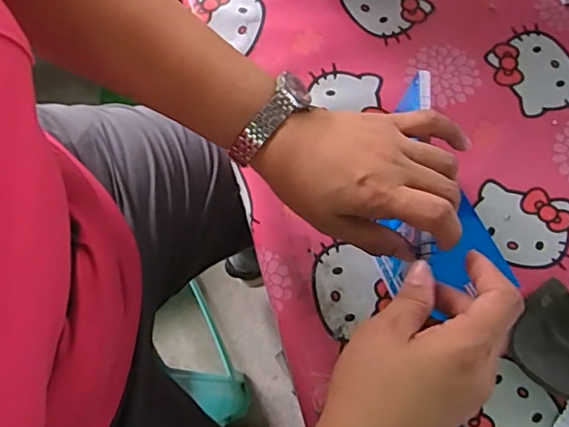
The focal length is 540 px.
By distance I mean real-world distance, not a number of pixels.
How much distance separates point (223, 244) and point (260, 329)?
0.544 meters

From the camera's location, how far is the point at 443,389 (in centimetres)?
26.0

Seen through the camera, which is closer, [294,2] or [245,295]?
[294,2]

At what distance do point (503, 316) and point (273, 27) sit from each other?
332 mm

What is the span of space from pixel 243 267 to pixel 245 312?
24.7cm

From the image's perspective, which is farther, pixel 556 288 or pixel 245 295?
pixel 245 295

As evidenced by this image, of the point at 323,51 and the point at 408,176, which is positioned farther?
the point at 323,51

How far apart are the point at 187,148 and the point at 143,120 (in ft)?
0.174

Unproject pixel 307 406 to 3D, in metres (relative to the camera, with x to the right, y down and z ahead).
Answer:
(0.018, 0.149, 0.414)

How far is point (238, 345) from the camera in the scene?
1116mm

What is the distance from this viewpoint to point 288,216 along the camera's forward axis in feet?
1.468

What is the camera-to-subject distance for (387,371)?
0.887ft

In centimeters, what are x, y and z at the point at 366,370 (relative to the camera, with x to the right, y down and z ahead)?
(4.2, 8.0, 27.4)

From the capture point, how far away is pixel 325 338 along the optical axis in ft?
1.380

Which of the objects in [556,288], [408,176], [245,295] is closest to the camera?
[408,176]

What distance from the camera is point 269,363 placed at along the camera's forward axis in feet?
3.584

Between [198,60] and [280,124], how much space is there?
0.205 ft

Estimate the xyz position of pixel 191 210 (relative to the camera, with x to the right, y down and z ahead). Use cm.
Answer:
(-9.0, -0.2, 51.8)

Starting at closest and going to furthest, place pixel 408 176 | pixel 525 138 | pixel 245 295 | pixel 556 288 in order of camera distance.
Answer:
pixel 408 176, pixel 556 288, pixel 525 138, pixel 245 295

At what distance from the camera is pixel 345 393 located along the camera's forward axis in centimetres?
27.3

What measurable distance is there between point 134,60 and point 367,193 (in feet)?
0.524

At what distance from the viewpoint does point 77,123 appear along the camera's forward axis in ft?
1.612

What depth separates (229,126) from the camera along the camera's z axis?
0.335 meters
